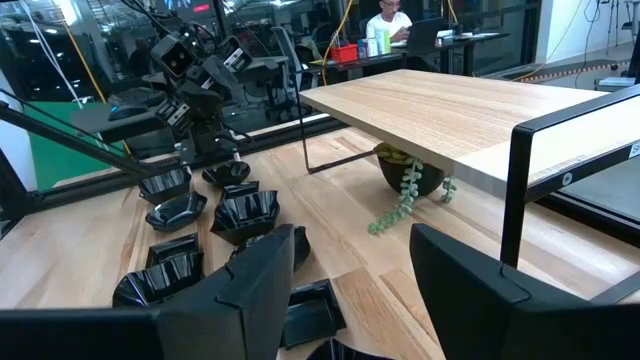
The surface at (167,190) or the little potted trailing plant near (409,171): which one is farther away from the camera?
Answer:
the surface at (167,190)
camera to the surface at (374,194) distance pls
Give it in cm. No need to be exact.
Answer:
48 centimetres
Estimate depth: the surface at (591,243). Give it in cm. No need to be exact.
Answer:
33 centimetres
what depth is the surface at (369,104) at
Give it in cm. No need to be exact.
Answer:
38 centimetres
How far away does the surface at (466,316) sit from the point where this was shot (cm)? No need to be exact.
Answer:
7 centimetres
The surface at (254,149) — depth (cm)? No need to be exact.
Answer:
75 centimetres
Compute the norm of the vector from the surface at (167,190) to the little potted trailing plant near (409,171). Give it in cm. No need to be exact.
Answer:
40 centimetres
